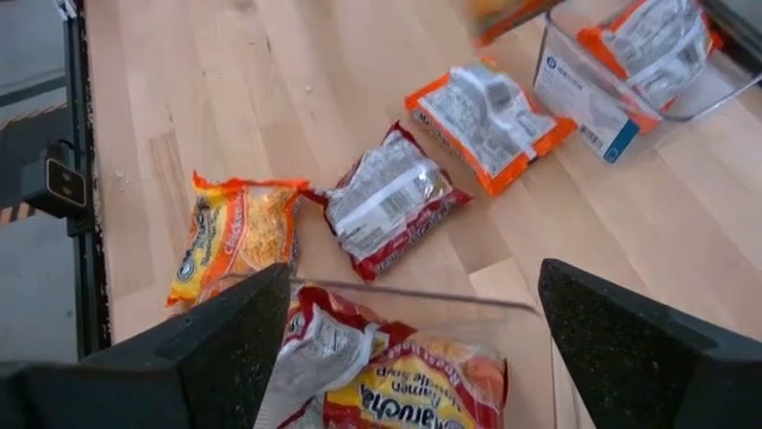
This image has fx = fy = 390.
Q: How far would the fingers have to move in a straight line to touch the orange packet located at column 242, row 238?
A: 275 millimeters
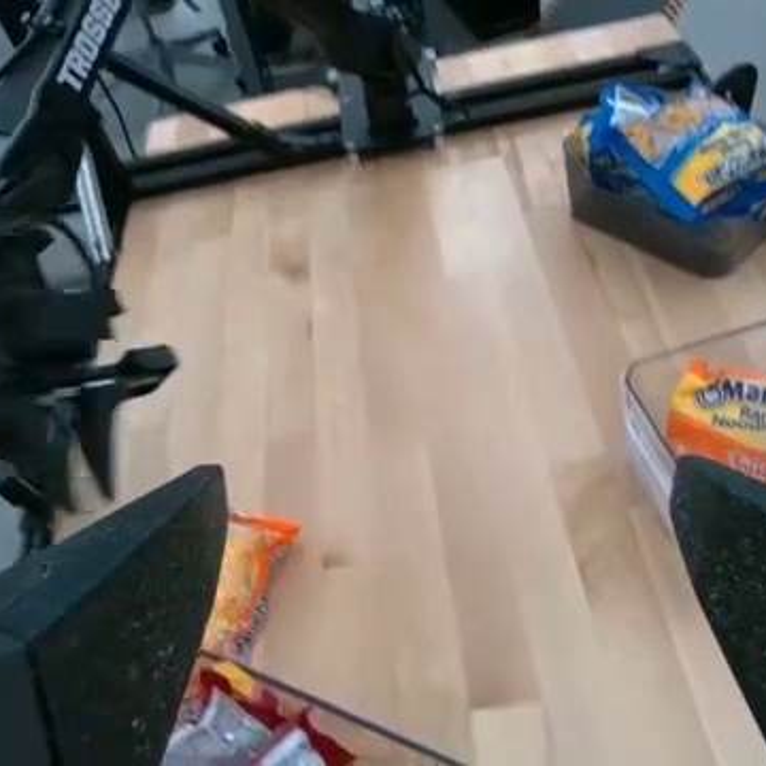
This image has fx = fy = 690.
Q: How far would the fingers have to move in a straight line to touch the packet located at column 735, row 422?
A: 417 millimeters
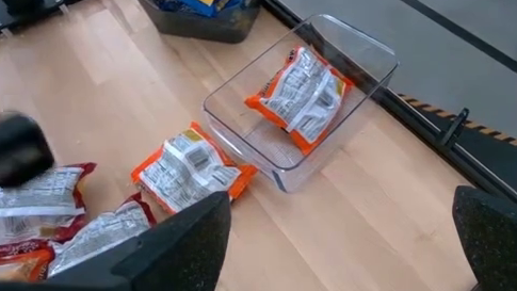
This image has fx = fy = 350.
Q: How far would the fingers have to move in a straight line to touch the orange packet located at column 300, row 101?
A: 388 millimeters
